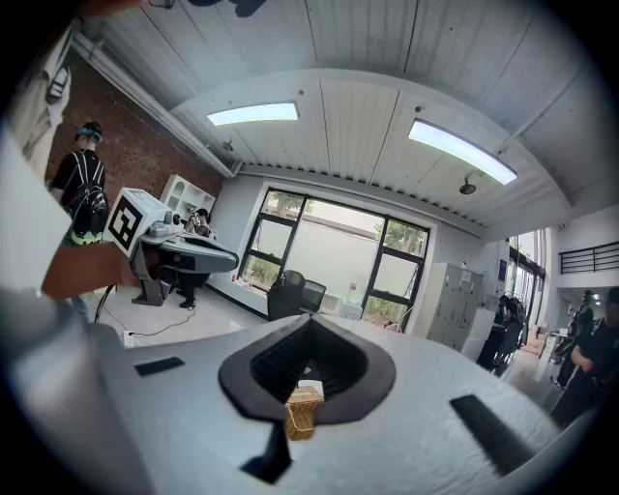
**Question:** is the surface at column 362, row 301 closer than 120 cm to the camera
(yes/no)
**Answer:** No.

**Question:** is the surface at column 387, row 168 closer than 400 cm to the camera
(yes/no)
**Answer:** Yes.

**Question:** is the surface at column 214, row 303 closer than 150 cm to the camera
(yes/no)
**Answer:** No.

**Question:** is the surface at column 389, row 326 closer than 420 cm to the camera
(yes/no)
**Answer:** Yes.

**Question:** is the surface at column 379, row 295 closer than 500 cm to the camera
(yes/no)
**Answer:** Yes.

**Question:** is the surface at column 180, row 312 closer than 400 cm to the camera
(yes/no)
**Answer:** Yes.

